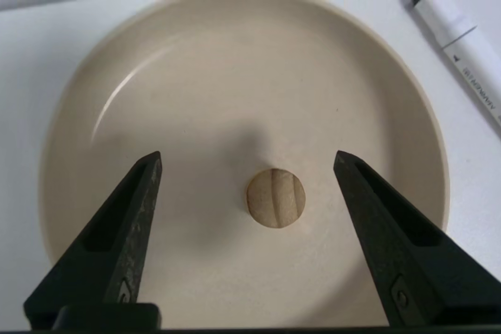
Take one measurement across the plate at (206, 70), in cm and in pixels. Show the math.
Actual span ≈ 21.1 cm
Edge pixels: (41, 163), (446, 163)
Apparent span = 446 - 41 = 405 px
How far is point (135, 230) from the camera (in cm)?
8.6
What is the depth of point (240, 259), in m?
0.180
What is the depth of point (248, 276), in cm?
17.9
